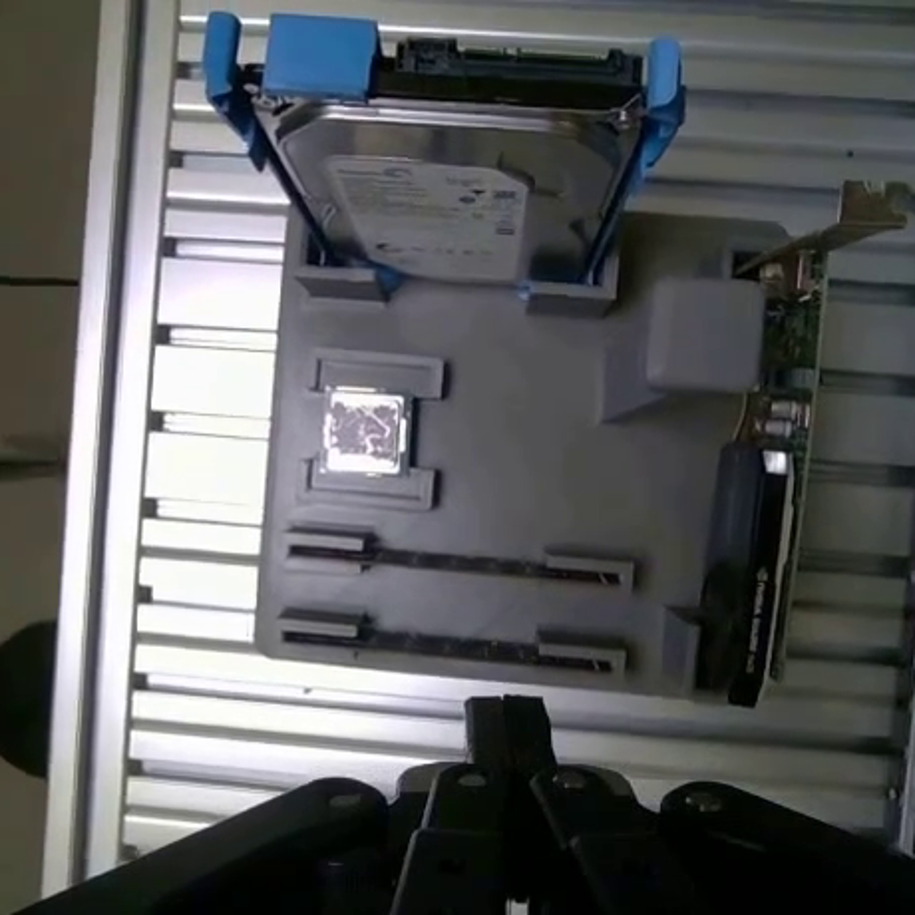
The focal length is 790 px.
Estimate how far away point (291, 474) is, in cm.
34.3
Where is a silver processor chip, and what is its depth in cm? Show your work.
Pixel: (366, 422)
Edges: (322, 429), (407, 434)
Span in pixels = √((407 - 322)² + (434 - 429)²) = 85 px
Real span ≈ 3.6 cm
Distance from the camera = focal length · real span / span in pixels = 790 · 3.6 / 85 = 33.5 cm
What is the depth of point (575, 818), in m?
0.11
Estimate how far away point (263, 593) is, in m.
0.35
